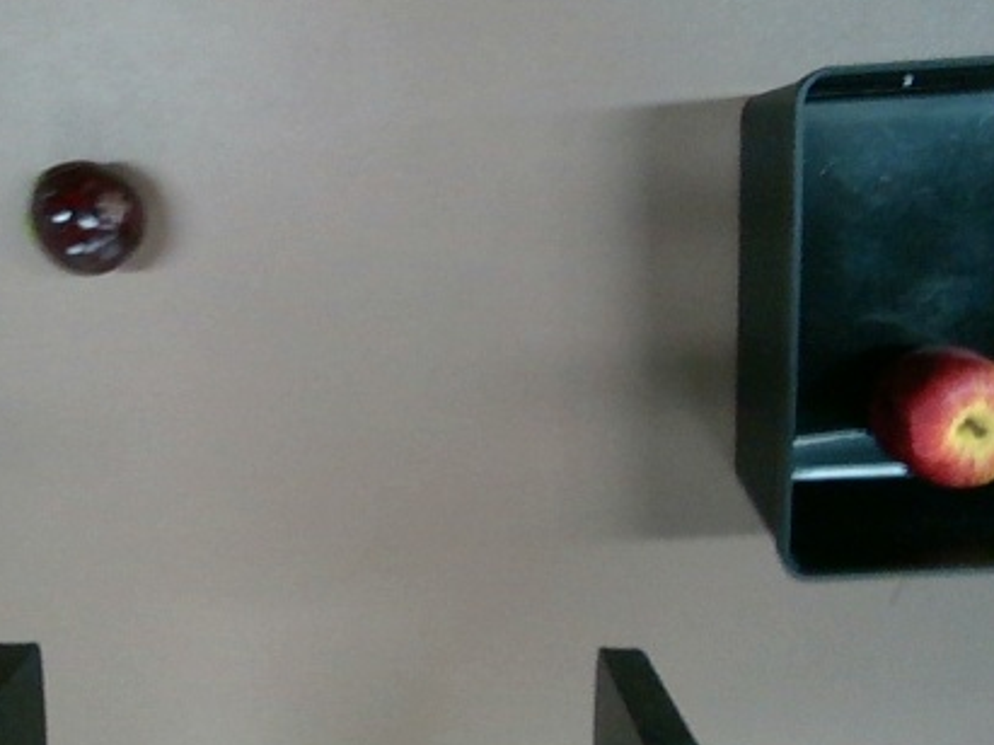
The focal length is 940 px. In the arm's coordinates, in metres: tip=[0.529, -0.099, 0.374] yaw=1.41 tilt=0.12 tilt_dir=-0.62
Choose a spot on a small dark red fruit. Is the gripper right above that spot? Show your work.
Small dark red fruit: at (88, 209)
Going straight down, the gripper lands at: (395, 319)
Gap right in the image ≈ -0.156 m
Gap up in the image ≈ 0.069 m
Image right, in the arm's axes = (cos(yaw), sin(yaw)) = (cos(1.41), sin(1.41)) = (0.160, 0.987)
Image up, in the arm's axes = (-sin(yaw), cos(yaw)) = (-0.987, 0.160)
Move = gap right × image right + gap up × image up = -0.156 × (0.160, 0.987) + 0.069 × (-0.987, 0.160) = (-0.093, -0.143) m
New position = tip + move = (0.529, -0.099) + (-0.093, -0.143) = (0.436, -0.242) m
Distance to move = √((-0.093)² + (-0.143)²) = 0.171 m
Lined up (within 0.02 m)? 0.171 ≥ 0.02, so no
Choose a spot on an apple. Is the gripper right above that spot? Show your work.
Apple: at (954, 417)
Going straight down, the gripper lands at: (395, 319)
Gap right in the image ≈ 0.283 m
Gap up in the image ≈ -0.041 m
Image right, in the arm's axes = (cos(yaw), sin(yaw)) = (cos(1.41), sin(1.41)) = (0.160, 0.987)
Image up, in the arm's axes = (-sin(yaw), cos(yaw)) = (-0.987, 0.160)
Move = gap right × image right + gap up × image up = 0.283 × (0.160, 0.987) + (-0.041) × (-0.987, 0.160) = (0.086, 0.273) m
New position = tip + move = (0.529, -0.099) + (0.086, 0.273) = (0.615, 0.174) m
Distance to move = √(0.086² + 0.273²) = 0.286 m
Lined up (within 0.02 m)? 0.286 ≥ 0.02, so no
